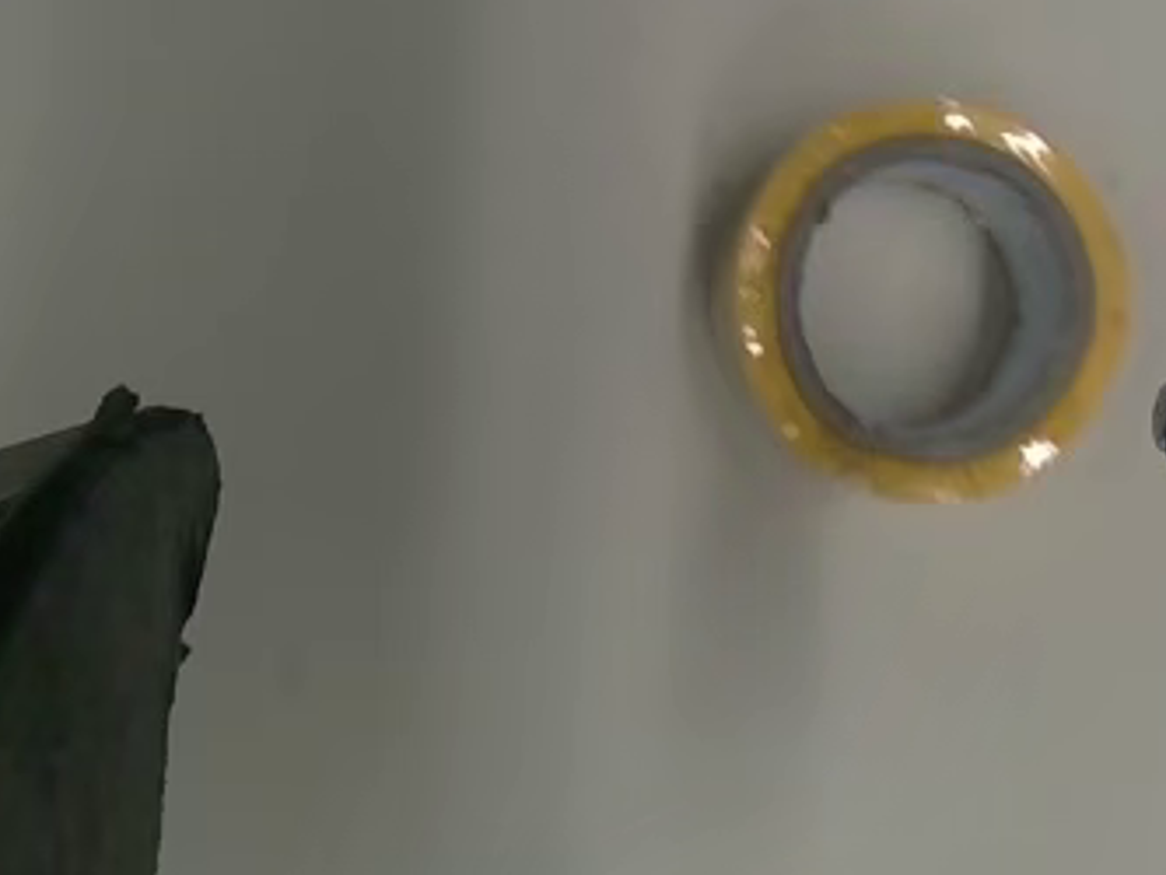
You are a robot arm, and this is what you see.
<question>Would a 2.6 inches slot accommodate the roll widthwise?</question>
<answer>Yes.</answer>
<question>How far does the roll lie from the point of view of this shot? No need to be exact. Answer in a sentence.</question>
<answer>The camera is 6 inches from the roll.</answer>
